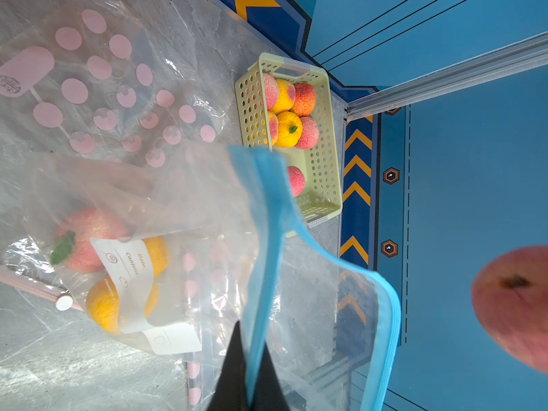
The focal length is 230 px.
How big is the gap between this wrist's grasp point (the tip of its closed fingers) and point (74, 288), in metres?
0.279

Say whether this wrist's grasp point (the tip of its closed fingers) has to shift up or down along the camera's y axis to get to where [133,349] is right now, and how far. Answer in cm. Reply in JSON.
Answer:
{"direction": "down", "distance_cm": 14.1}

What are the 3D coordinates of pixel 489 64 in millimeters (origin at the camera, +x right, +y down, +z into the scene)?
(480, -298, 572)

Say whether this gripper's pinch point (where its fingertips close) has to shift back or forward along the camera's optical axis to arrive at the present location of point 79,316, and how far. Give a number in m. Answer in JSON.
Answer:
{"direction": "forward", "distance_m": 0.168}

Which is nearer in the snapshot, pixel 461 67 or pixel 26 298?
pixel 26 298

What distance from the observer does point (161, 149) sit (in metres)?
0.314

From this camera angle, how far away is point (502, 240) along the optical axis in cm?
55.1

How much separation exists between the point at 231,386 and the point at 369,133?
819 mm

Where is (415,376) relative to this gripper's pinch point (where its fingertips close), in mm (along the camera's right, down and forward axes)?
(358, 350, 528)

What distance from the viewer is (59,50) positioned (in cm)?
24.2

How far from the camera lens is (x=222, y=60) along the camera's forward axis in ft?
1.357

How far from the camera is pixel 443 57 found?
1.921ft

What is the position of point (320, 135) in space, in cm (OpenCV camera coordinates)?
(10.5, -15.3, 54.9)

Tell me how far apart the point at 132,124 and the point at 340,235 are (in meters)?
0.604

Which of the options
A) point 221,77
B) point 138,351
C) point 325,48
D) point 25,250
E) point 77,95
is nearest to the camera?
point 25,250

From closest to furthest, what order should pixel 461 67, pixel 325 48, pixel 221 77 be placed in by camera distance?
pixel 221 77
pixel 325 48
pixel 461 67

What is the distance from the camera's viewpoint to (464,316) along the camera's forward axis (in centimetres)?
57.7

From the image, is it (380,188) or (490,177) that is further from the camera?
(380,188)

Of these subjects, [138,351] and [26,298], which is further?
[138,351]

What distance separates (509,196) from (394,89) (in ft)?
1.198

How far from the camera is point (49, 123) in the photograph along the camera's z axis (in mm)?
239

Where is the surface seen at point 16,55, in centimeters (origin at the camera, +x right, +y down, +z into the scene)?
(-28.0, -15.3, 21.8)

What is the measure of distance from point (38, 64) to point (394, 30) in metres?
0.622

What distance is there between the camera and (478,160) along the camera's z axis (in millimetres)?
591

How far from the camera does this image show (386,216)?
0.712 meters

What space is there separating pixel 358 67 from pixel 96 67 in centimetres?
60.1

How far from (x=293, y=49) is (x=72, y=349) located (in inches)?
26.39
